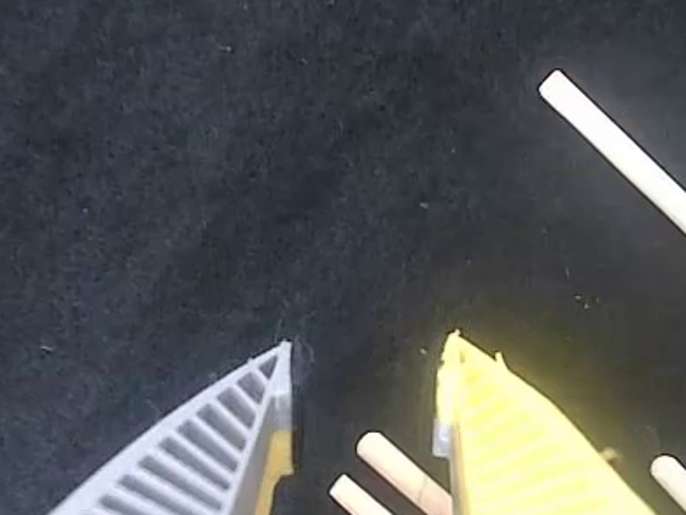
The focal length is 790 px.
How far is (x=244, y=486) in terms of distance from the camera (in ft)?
0.327

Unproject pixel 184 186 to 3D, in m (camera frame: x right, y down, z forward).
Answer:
(-0.031, -0.014, 0.156)

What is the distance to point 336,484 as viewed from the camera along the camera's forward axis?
0.490 ft

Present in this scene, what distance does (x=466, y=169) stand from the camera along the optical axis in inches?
6.25

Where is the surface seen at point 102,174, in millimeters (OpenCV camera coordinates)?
(-46, -16, 156)

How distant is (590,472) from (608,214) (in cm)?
7.4

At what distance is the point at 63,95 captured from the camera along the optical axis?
15.8 centimetres

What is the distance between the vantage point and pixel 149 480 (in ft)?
0.319

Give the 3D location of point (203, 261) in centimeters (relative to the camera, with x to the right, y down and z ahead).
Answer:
(-2.7, 0.1, 15.4)

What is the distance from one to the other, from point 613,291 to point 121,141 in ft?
0.332

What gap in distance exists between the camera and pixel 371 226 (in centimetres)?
15.6

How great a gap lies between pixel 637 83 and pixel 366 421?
0.089 metres

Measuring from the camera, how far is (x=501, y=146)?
16.0 cm

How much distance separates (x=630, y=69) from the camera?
163mm

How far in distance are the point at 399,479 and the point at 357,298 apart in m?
0.035

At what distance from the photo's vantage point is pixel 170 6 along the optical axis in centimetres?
16.1

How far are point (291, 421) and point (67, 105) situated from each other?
0.080m
